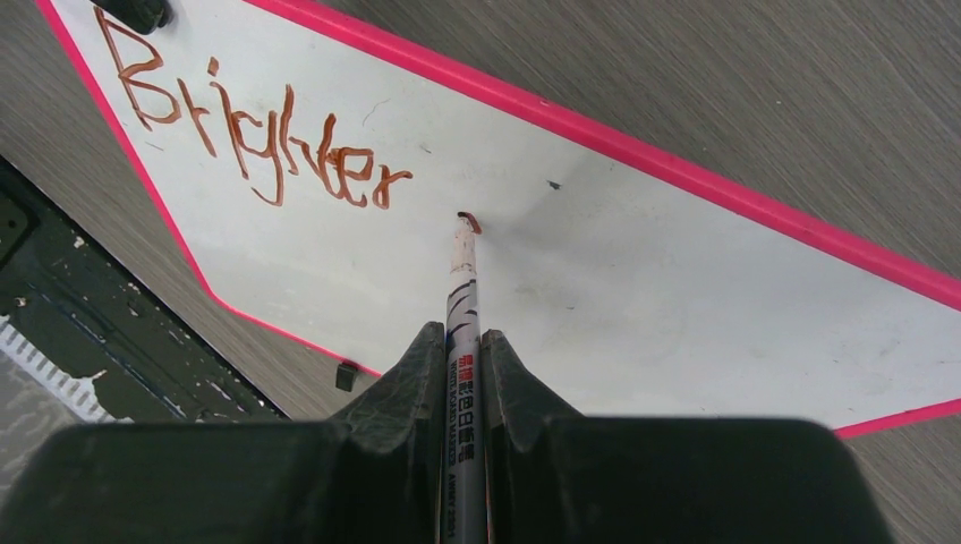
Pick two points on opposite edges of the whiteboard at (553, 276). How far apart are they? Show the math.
Physical size: about 34.7 cm
Endpoints: (80, 74), (896, 423)
Size in pixels = sqrt((896 - 80)^2 + (423 - 74)^2) = 888 px
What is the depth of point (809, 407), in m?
0.20
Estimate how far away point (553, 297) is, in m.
0.20
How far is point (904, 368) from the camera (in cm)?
16.1
